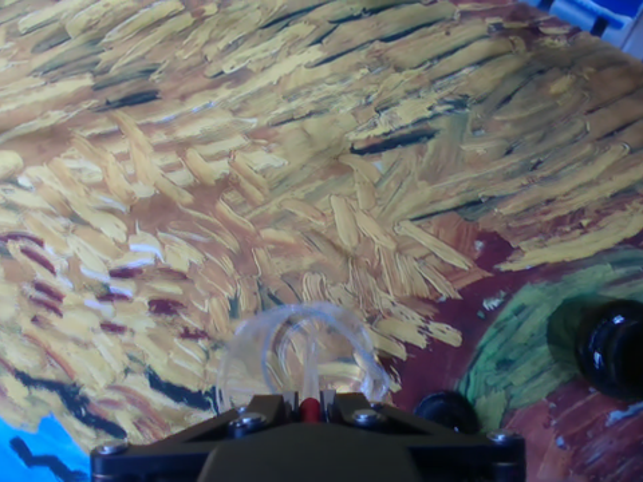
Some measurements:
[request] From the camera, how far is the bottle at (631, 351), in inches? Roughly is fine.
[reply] Roughly 12 in.
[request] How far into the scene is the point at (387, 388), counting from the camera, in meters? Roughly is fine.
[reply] About 0.42 m.
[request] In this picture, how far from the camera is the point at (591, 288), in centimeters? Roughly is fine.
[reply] About 41 cm.
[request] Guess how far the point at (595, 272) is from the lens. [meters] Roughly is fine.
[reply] I'd say 0.41 m.
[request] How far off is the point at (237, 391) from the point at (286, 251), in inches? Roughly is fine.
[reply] It comes to 4 in.
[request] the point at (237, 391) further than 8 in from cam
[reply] Yes.
